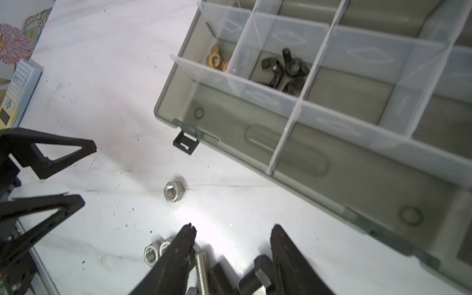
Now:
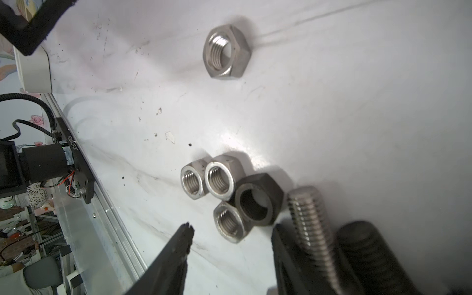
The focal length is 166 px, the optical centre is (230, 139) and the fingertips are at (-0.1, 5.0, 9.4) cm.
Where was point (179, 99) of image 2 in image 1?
[147, 204]
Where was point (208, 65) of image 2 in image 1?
[166, 196]
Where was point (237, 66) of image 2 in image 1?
[179, 197]
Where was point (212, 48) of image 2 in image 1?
[168, 189]
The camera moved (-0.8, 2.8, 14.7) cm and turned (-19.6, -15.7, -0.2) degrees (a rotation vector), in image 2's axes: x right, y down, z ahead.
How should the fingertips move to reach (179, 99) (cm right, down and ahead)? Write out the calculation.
Same point in image 1: (147, 204)
Lens distortion: small, but non-square pixels can throw off triangulation
Estimated depth ≈ 12.7 cm
Right of the camera ≈ -3.9 cm
Down from the camera ≈ -2.9 cm
From the fingertips = (right, down, depth) - fingertips = (-3.9, -2.9, 12.7) - (-0.1, 5.0, 9.4) = (-3.8, -7.9, 3.3) cm
Between the fingers? no
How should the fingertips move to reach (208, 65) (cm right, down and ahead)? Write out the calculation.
Same point in image 1: (166, 196)
Lens distortion: small, but non-square pixels can throw off triangulation
Estimated depth ≈ 9.2 cm
Right of the camera ≈ -1.2 cm
Down from the camera ≈ -3.9 cm
From the fingertips = (right, down, depth) - fingertips = (-1.2, -3.9, 9.2) - (-0.1, 5.0, 9.4) = (-1.1, -8.9, -0.2) cm
Between the fingers? no
